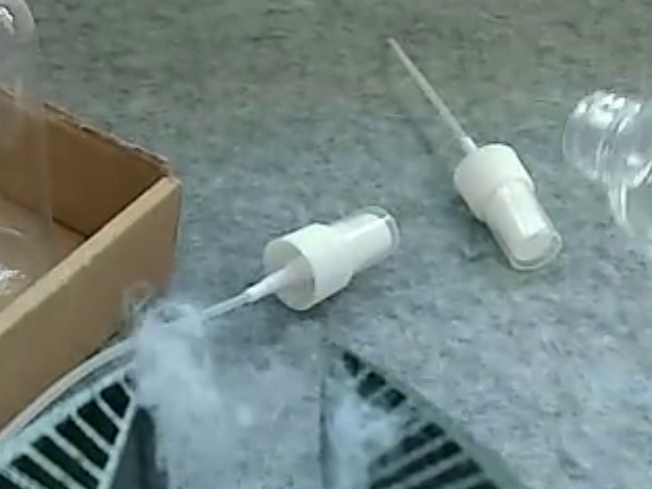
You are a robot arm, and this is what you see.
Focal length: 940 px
The estimated depth of the spot at pixel (109,157) from the camera is 27 cm.
From the camera's viewpoint, the farther of the spot at pixel (146,161) and the spot at pixel (586,34) is the spot at pixel (586,34).
The range from the camera to the spot at pixel (257,444) is 25 cm.
Measured point to point, the spot at pixel (257,444) and the spot at pixel (628,383) are 11 cm apart.
